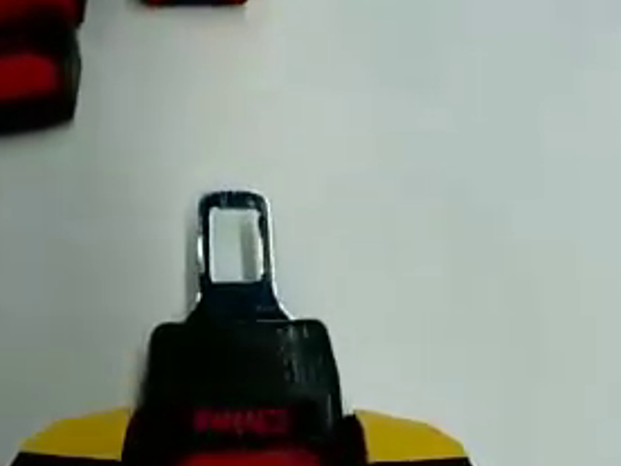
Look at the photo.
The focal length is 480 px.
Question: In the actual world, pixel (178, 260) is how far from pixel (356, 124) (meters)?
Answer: Around 0.088 m.

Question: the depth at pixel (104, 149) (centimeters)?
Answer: Around 16.3 cm.

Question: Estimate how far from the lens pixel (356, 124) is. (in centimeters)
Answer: Around 18.8 cm.

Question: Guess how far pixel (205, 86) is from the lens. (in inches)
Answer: Around 7.2 in.

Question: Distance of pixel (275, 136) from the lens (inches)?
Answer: Around 7.0 in.

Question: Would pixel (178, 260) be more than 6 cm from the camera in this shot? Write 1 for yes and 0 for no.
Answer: 1

